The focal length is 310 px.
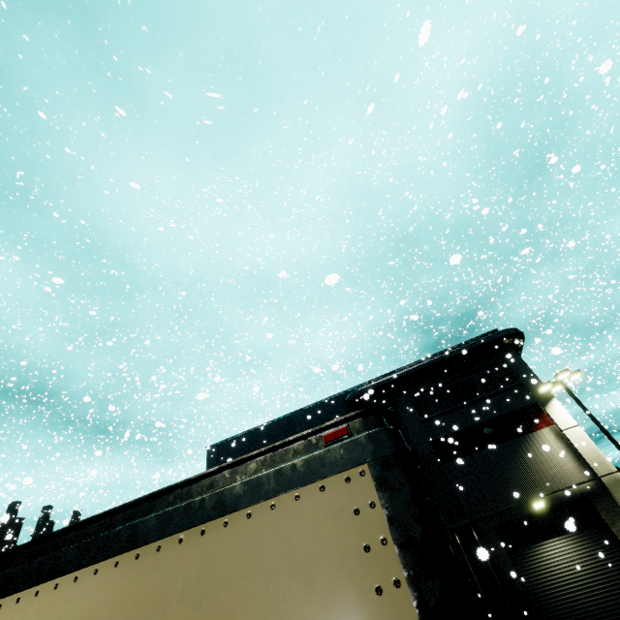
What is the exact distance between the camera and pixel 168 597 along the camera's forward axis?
4.31 feet

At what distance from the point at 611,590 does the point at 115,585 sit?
22.7 metres

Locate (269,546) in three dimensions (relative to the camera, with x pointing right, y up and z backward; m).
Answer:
(-0.17, -0.98, -1.28)

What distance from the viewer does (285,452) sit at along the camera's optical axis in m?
1.54

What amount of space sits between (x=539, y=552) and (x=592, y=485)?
447cm

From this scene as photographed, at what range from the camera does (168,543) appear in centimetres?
145

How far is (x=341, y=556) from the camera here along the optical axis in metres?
1.17

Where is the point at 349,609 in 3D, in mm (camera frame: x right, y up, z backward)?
(136, -1042, -1077)

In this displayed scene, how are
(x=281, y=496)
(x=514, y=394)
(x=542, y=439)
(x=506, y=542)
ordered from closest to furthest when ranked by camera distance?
(x=281, y=496)
(x=506, y=542)
(x=542, y=439)
(x=514, y=394)

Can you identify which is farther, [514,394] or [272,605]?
[514,394]

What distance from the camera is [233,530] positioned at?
138 centimetres

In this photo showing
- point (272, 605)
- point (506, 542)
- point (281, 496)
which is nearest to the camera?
point (272, 605)

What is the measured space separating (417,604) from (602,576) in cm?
2231

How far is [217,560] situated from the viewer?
1327mm

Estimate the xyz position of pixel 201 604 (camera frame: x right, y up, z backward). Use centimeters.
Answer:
(-44, -119, -125)

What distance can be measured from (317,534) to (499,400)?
23.2m

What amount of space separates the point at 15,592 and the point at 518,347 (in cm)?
2654

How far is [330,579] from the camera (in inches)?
45.1

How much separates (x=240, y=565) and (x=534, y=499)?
71.0ft

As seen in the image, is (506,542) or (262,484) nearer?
(262,484)

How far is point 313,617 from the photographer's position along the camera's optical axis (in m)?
1.10

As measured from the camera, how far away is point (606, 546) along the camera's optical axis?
49.5 feet

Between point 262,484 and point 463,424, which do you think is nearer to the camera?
point 262,484
